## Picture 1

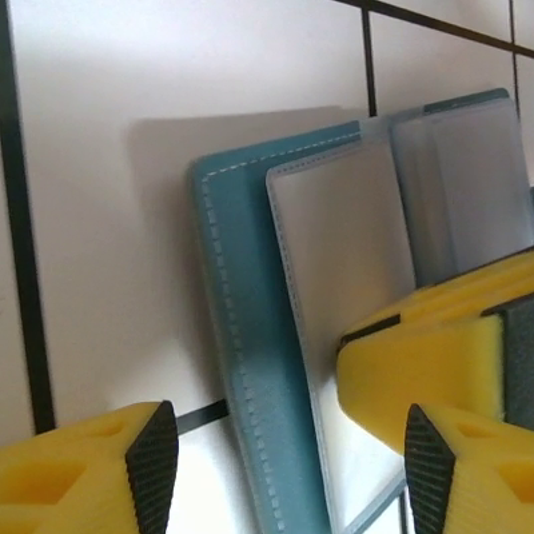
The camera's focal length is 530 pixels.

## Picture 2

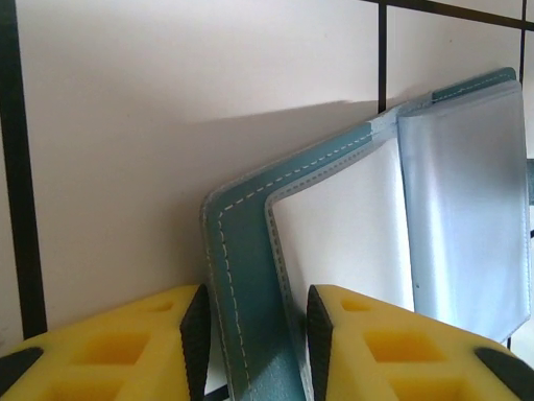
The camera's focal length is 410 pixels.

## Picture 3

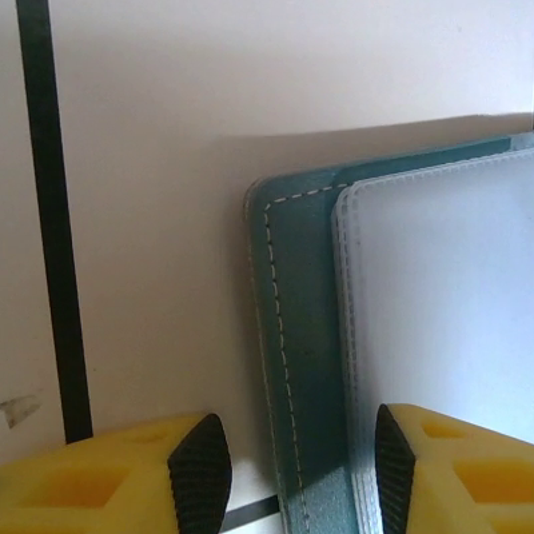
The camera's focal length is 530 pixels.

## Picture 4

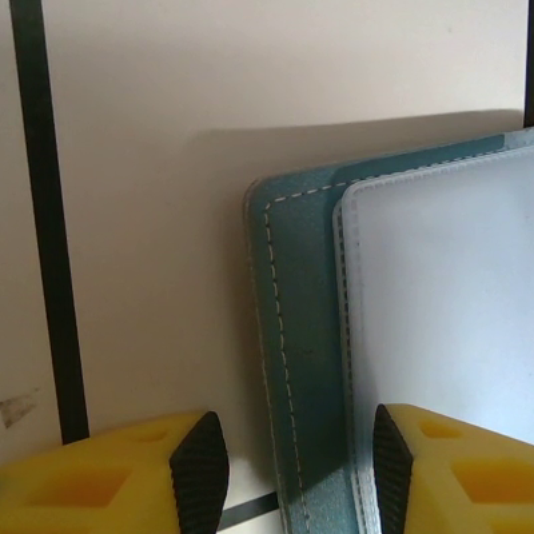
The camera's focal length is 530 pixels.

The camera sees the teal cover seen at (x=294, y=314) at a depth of 8.8 cm.
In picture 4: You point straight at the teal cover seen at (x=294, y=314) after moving 0.0 cm right and 2.1 cm up.
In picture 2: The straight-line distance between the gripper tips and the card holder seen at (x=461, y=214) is 8.0 cm.
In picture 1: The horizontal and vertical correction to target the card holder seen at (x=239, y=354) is 1.0 cm left and 0.4 cm up.
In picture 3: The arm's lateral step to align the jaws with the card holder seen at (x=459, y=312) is 3.3 cm right.
